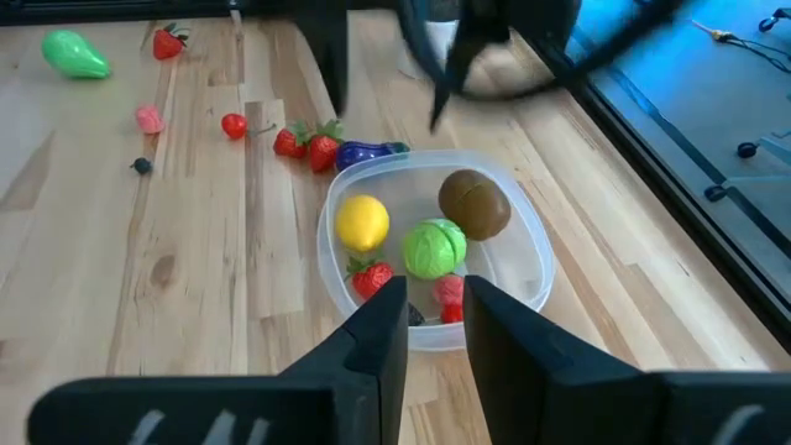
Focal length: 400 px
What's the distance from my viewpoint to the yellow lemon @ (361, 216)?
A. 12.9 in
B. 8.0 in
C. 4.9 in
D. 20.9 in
A.
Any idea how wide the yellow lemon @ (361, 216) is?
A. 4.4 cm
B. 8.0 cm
A.
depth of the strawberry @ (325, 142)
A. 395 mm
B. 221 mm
A.
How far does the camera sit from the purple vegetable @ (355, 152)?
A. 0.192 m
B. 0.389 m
B.
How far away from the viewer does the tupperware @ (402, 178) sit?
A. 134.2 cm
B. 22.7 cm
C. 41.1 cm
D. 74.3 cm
C.
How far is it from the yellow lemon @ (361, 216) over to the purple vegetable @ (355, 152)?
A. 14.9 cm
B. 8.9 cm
B.
